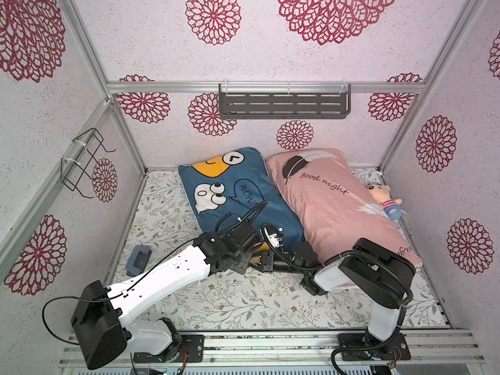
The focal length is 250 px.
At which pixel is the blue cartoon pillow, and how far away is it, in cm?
(220, 191), 106.7 cm
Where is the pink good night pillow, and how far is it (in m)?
(334, 209), 0.912 m
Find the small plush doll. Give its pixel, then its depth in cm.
(392, 209), 98.1 cm
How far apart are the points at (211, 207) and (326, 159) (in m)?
0.526
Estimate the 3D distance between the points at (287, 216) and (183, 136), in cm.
58.5
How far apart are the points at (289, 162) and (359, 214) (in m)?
0.365
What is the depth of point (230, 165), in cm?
110.7
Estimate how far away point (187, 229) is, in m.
1.029
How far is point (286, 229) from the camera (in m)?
0.932
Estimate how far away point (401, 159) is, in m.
1.158
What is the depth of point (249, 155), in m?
1.184
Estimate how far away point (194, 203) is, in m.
1.035
